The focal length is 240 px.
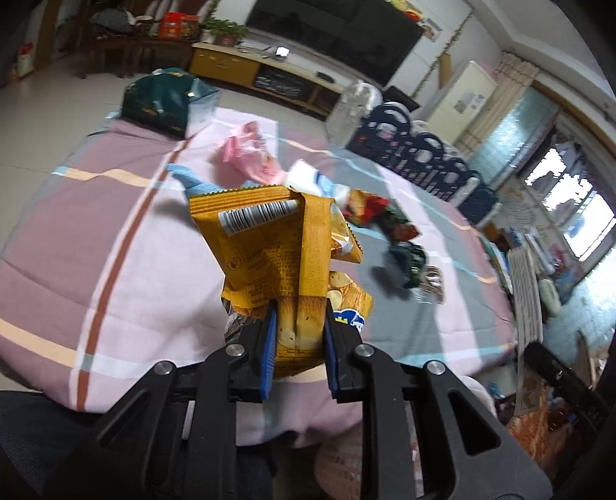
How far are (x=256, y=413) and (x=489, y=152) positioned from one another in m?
3.358

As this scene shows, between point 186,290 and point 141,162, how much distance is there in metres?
0.191

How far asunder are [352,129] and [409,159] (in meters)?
0.486

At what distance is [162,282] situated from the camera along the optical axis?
0.178 metres

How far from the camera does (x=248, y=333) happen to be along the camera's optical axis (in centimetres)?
8.6

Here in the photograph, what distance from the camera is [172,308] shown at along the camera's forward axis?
0.170 m

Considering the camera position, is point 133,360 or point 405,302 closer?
point 133,360

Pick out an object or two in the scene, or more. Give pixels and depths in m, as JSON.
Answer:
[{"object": "paper cup", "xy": [308, 178], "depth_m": 0.300}, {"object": "yellow snack bag", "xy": [277, 262], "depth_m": 0.114}, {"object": "counter", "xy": [115, 230], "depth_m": 0.180}, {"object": "dark wrappers", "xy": [407, 262], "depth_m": 0.268}]

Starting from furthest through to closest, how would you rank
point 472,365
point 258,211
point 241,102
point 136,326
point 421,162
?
1. point 241,102
2. point 421,162
3. point 472,365
4. point 136,326
5. point 258,211

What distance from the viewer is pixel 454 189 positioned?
5.581 feet

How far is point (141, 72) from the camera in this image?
4.792ft

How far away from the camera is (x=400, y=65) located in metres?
1.885

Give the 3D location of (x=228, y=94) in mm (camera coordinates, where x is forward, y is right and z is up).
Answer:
(1722, -621, 1365)

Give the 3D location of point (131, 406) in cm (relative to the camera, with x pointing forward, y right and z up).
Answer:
(4.4, -4.8, -4.6)

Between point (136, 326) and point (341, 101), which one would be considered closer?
point (136, 326)

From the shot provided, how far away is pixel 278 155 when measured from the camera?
0.386m

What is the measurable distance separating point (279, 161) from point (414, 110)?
2.746 metres

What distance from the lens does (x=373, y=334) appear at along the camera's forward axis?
240mm
